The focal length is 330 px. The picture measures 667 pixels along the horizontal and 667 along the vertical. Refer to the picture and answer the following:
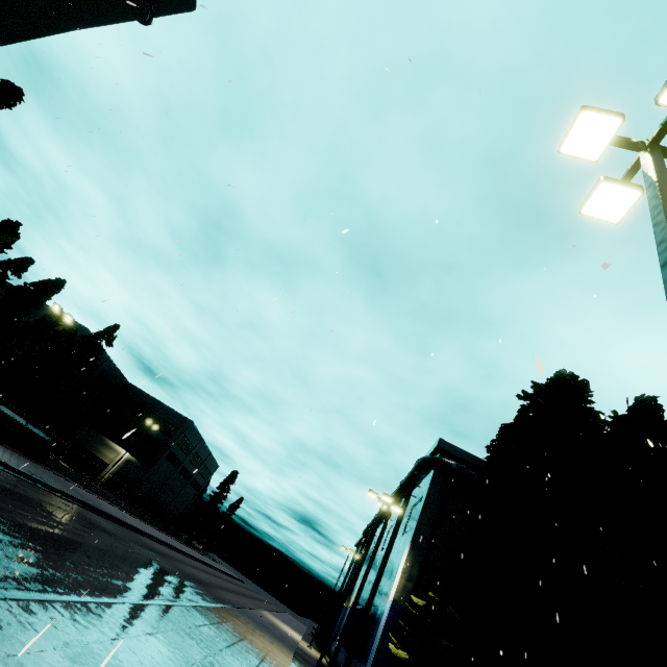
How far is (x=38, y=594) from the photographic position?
6.36 m

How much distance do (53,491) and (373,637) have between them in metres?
22.2

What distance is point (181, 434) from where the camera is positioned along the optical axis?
58.8 m

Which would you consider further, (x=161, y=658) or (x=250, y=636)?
(x=250, y=636)

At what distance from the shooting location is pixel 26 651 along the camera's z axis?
4676mm

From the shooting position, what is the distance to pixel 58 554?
10.5m

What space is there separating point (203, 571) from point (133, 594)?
32049mm

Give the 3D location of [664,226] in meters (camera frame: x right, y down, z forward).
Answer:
(3.67, -1.18, 3.70)

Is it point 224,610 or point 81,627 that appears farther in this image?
point 224,610

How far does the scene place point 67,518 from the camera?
16172mm

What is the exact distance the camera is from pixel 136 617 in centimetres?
883

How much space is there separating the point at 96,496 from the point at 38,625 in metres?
33.9

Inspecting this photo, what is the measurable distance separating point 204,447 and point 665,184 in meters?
76.3

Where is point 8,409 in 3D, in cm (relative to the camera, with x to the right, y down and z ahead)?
(-2225, 518, 2286)

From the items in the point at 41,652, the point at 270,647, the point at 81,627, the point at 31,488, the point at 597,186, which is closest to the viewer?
the point at 41,652

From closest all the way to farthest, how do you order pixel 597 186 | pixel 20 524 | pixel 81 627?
pixel 597 186, pixel 81 627, pixel 20 524

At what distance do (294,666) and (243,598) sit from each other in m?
24.3

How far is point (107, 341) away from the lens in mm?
40156

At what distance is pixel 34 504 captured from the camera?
1438 cm

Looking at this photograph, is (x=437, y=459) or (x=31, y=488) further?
(x=437, y=459)

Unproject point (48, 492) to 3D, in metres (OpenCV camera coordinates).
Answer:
(-16.45, 9.17, 19.25)

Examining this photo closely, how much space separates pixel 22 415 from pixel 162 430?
37.9m

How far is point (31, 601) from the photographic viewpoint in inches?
237
